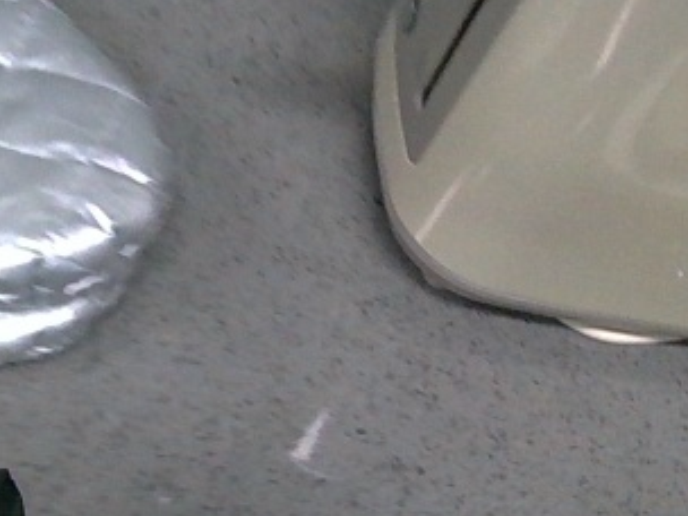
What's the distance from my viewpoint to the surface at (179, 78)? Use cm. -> 38.6 centimetres
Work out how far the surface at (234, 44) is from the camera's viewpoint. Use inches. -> 16.2 inches
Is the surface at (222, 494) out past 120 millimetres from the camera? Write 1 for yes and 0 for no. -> 1
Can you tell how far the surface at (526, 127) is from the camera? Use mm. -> 284 millimetres
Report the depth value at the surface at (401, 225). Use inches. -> 13.5 inches
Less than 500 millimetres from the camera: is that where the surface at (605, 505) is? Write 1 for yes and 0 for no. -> 1
